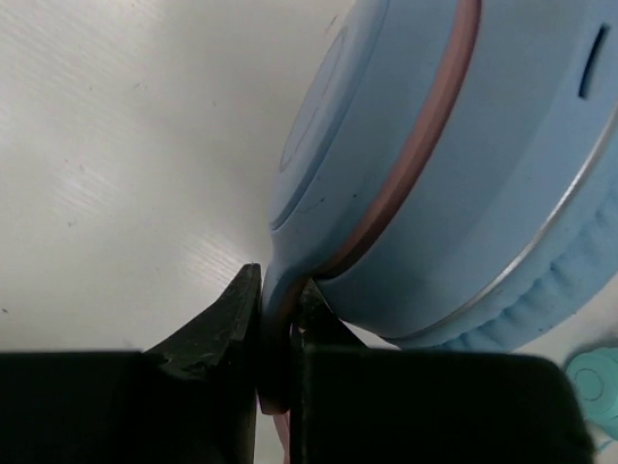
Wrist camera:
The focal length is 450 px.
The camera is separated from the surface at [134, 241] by 33.4 centimetres.
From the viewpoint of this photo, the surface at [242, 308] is 10.6 centimetres away.
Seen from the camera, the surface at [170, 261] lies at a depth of 34.9 centimetres.
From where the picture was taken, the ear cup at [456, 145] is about 8.4 centimetres away.
